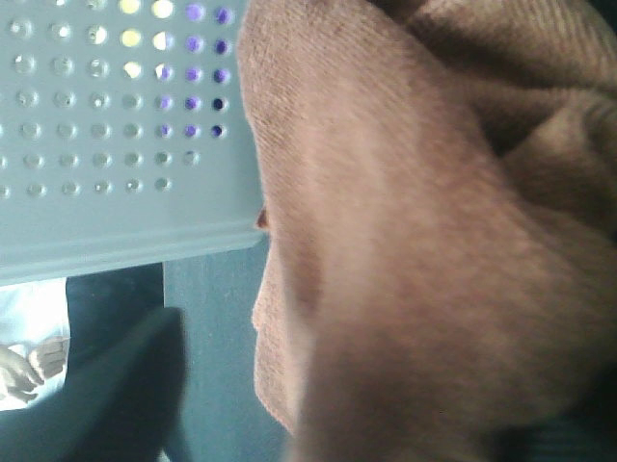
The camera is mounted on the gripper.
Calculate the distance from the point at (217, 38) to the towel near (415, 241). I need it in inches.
4.2in.

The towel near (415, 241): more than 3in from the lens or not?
Yes.

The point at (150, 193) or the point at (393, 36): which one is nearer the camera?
The point at (393, 36).

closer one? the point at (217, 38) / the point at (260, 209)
The point at (217, 38).

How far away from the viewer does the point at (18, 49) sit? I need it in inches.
5.7in.

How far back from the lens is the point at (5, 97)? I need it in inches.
5.8in.

